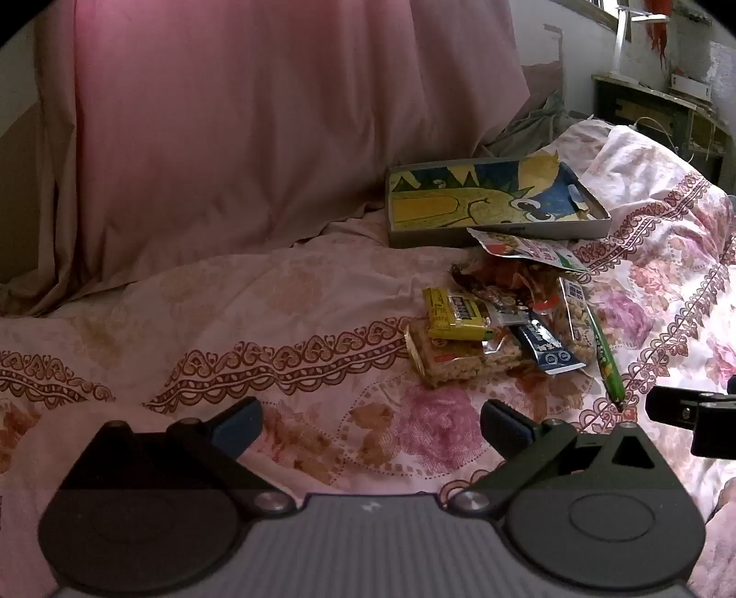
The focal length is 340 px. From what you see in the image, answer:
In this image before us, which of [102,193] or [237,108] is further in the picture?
[237,108]

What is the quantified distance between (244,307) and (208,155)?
32.0cm

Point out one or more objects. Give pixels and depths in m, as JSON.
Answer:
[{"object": "yellow packet", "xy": [453, 315], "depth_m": 0.315}, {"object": "dark blue sachet", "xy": [548, 350], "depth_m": 0.287}, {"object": "shallow cartoon-printed box", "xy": [488, 198], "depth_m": 0.557}, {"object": "green stick", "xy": [610, 364], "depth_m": 0.293}, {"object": "rice-crisp bar", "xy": [453, 361], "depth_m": 0.295}]

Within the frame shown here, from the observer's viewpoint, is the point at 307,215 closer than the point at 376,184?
Yes

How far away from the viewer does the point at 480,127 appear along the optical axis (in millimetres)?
568

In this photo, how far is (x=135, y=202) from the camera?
43.3cm

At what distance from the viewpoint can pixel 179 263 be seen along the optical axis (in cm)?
43.2

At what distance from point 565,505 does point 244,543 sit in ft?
0.198

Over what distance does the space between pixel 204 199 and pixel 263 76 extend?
24.1 centimetres

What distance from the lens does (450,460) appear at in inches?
9.53

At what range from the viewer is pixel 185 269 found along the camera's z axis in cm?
39.6

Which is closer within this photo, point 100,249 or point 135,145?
point 135,145

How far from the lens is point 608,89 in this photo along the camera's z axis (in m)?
0.752

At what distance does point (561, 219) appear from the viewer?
1.580 feet

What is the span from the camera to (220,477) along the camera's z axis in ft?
0.222

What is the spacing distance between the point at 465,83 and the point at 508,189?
221 mm

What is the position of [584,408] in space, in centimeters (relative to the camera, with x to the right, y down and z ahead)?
(19.9, 8.4, 26.8)

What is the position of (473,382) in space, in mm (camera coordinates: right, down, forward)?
(92, 58, 299)
